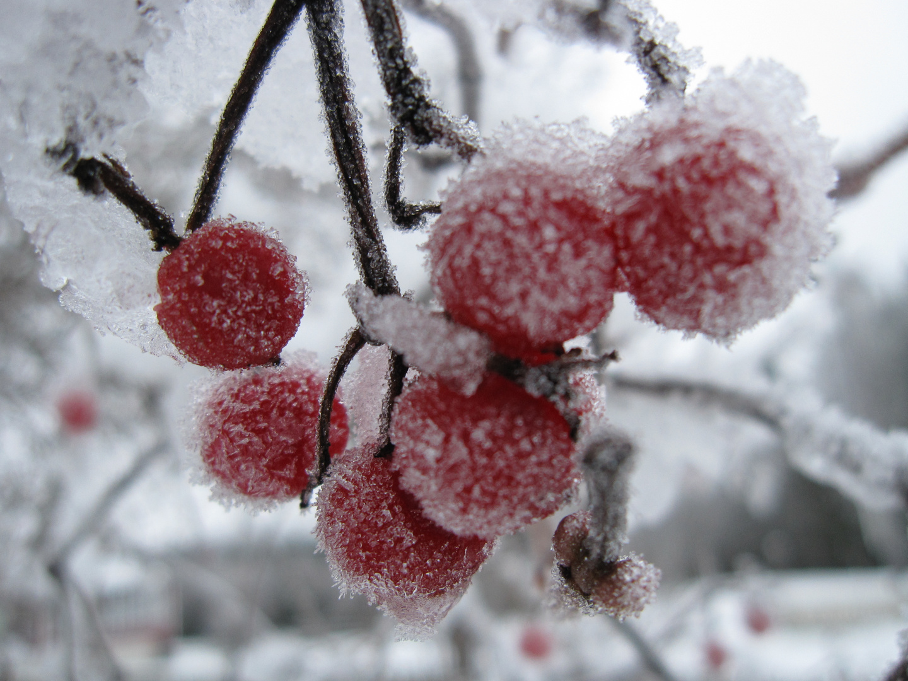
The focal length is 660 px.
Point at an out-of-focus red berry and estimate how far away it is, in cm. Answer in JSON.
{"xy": [522, 249], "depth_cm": 2.9}
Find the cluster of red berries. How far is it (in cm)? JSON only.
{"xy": [529, 296], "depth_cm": 2.9}
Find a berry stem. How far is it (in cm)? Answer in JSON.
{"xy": [329, 405], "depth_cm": 3.7}
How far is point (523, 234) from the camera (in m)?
0.029
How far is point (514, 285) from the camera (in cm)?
2.9
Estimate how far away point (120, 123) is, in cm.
3.5
